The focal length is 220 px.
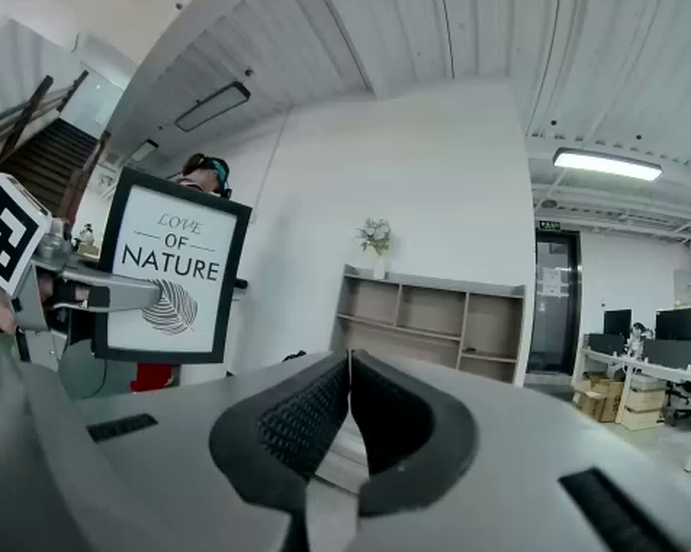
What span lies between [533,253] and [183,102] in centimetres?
358.3

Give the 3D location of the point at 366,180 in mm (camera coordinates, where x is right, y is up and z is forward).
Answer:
(140, 628, 1352)

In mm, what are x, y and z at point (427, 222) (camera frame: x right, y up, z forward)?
(466, 291, 1162)

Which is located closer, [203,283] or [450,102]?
[203,283]

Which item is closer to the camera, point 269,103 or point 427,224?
point 427,224

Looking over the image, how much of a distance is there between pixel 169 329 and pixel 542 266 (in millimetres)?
4071

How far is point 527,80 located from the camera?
97.2cm

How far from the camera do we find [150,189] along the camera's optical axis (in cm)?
17.6

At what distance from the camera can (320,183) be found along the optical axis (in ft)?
4.932

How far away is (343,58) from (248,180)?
4.524 feet

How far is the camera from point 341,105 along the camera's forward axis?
155.0cm

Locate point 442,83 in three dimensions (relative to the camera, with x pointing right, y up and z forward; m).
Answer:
(0.755, 1.458, 1.203)

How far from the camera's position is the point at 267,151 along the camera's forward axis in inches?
71.96

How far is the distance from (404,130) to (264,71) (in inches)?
55.68

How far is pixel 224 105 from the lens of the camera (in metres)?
1.442

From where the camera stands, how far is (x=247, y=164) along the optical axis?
1919 millimetres

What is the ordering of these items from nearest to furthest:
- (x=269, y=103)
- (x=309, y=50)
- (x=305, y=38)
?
(x=305, y=38), (x=309, y=50), (x=269, y=103)

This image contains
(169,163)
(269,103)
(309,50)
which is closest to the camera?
(309,50)

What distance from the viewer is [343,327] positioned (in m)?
1.253

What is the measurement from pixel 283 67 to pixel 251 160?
94.1 centimetres

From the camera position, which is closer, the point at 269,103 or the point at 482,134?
the point at 482,134

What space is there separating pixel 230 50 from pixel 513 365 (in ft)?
9.566

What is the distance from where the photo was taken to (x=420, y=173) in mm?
1209
